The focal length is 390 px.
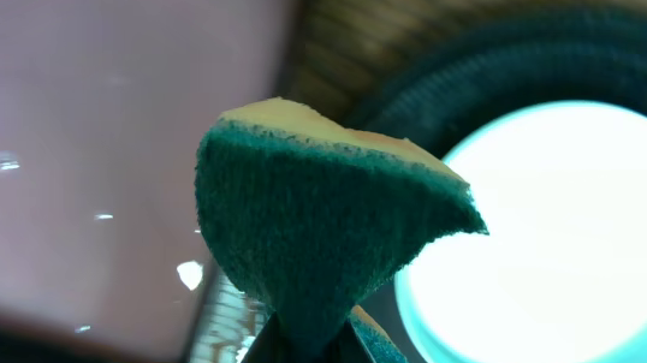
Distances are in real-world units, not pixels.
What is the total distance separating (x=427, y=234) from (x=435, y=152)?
16.8 centimetres

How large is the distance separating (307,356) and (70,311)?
8.46 inches

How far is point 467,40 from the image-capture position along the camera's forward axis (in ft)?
0.746

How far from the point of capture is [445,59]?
0.226 metres

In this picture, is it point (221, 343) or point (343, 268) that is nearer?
point (343, 268)

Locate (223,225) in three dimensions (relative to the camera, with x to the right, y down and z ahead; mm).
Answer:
(-22, 9, 83)

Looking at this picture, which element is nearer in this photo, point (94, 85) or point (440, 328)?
point (94, 85)

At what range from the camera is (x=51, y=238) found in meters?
0.218

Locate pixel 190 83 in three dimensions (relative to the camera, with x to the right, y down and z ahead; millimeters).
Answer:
(-74, -54, 215)

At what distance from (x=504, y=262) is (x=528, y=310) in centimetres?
3.9

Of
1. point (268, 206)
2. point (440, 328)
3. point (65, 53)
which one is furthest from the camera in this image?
point (440, 328)

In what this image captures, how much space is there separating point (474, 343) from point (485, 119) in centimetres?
14.4

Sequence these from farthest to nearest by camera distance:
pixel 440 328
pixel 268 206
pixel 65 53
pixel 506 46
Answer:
pixel 440 328, pixel 506 46, pixel 65 53, pixel 268 206

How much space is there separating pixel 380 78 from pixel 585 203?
0.151 meters

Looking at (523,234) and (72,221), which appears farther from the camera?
(523,234)

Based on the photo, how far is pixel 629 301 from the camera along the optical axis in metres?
0.261

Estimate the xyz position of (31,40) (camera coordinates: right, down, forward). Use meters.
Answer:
(-0.155, -0.075, 0.202)

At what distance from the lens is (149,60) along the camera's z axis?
21.1 centimetres

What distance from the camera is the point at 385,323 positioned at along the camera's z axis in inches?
9.78

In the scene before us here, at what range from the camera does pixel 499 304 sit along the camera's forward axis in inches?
9.98

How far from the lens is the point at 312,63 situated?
0.222 metres

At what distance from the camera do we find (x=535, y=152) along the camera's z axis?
0.242m

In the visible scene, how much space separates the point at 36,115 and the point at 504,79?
266 millimetres
